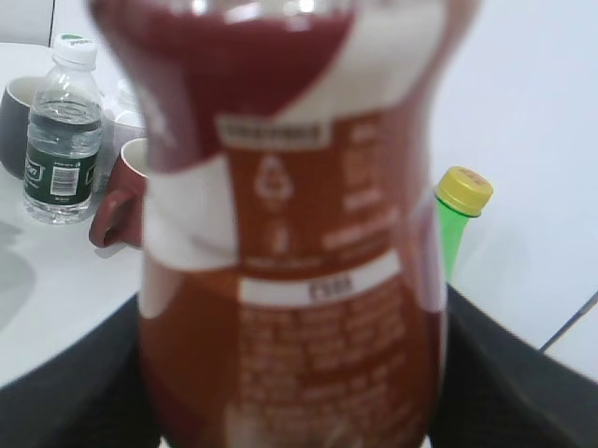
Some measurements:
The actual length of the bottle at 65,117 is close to 8.0 in.
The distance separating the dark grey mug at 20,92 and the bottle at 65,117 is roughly 4.4 in.
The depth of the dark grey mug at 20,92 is 20.8 in.
